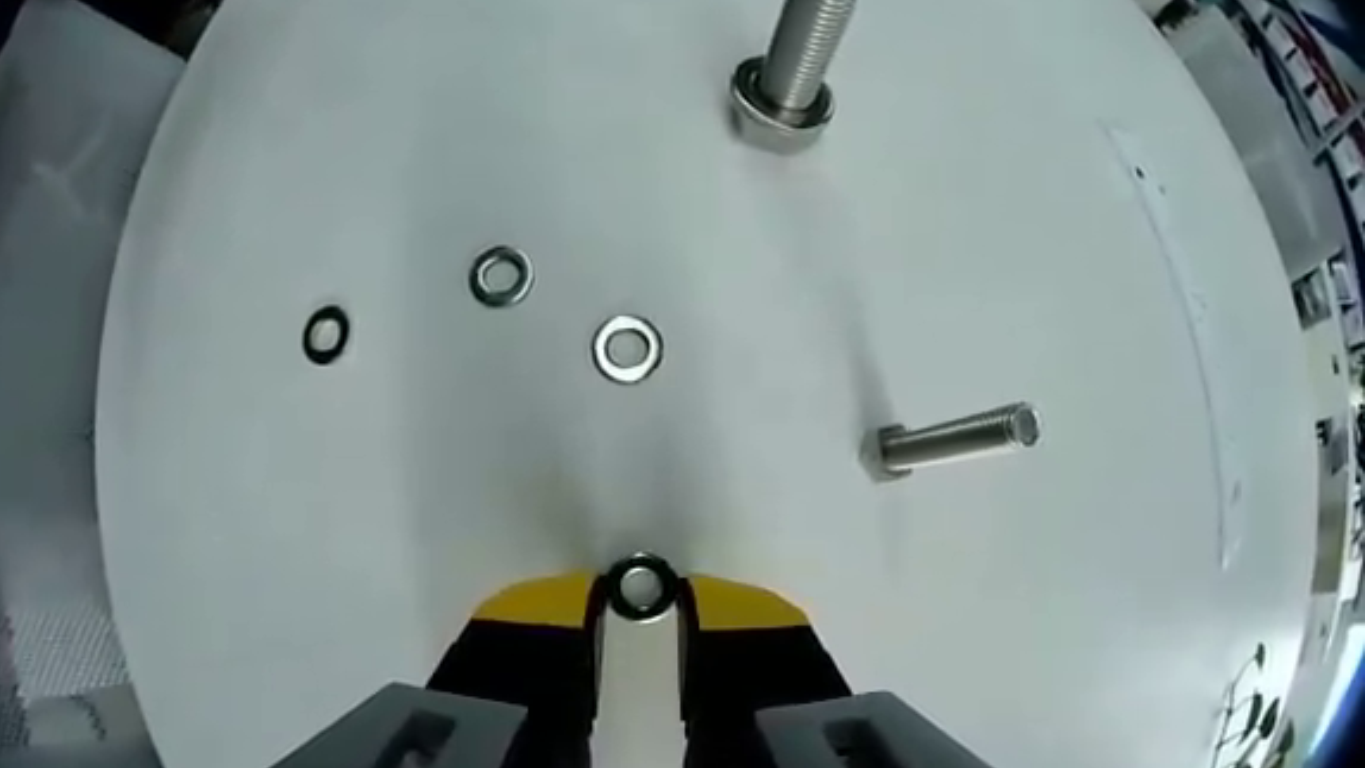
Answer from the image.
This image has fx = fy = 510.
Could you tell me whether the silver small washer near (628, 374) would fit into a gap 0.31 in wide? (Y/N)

N

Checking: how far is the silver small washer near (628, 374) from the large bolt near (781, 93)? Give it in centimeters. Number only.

9.9

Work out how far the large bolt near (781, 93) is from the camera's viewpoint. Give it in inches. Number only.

5.3

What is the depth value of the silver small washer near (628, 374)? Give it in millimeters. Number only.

135

